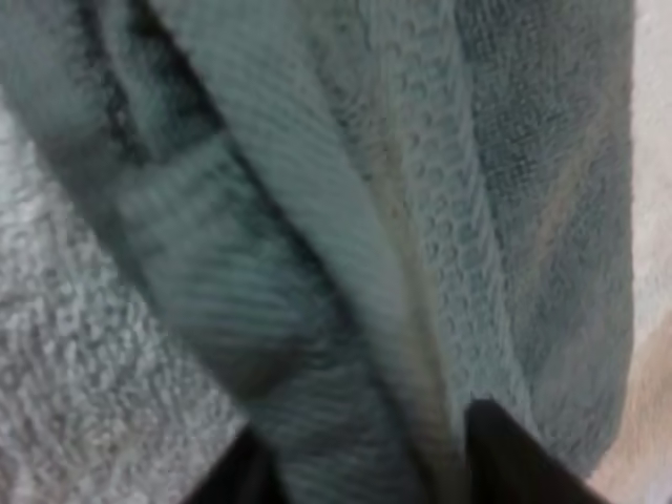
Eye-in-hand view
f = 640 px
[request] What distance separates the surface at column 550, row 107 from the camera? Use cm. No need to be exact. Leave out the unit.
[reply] 13
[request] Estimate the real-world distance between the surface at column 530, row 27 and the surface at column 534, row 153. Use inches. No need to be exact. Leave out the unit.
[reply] 1
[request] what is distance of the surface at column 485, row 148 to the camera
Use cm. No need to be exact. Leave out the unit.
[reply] 12
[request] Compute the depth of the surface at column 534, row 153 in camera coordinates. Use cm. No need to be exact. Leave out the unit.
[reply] 13
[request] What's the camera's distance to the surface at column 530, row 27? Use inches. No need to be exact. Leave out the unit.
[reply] 5
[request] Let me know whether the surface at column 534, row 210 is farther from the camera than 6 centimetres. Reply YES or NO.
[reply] YES.
